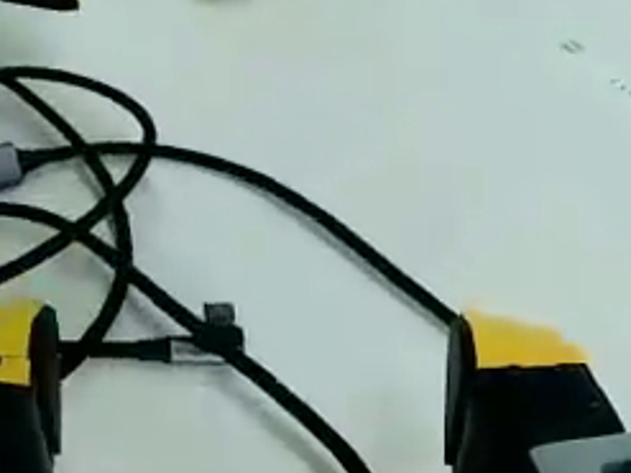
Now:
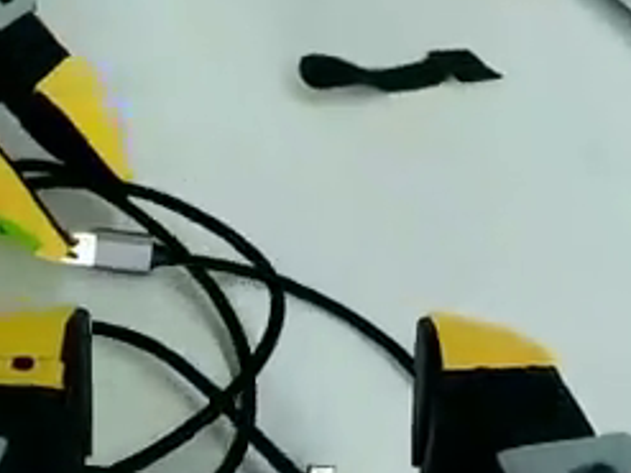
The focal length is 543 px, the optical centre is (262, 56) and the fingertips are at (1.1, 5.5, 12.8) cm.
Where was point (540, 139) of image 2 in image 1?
[448, 9]
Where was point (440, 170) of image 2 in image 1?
[341, 42]
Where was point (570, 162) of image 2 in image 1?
[483, 26]
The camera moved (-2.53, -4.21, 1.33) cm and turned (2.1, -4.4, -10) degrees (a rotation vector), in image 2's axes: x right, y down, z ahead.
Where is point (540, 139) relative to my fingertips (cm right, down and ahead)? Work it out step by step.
In image 1: (448, 9)
Lens distortion: too large to triangulate
Estimated depth ≈ 27.8 cm
Right of the camera ≈ 15.8 cm
Down from the camera ≈ 4.7 cm
Offset = (right, down, depth) - fingertips = (15.8, 4.7, 27.8) - (1.1, 5.5, 12.8) = (14.7, -0.8, 15.0) cm
Between the fingers? no
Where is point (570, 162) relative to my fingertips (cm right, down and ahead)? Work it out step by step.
In image 1: (483, 26)
Lens distortion: too large to triangulate
Estimated depth ≈ 26.6 cm
Right of the camera ≈ 17.3 cm
Down from the camera ≈ 5.9 cm
Offset = (right, down, depth) - fingertips = (17.3, 5.9, 26.6) - (1.1, 5.5, 12.8) = (16.2, 0.4, 13.8) cm
Between the fingers? no
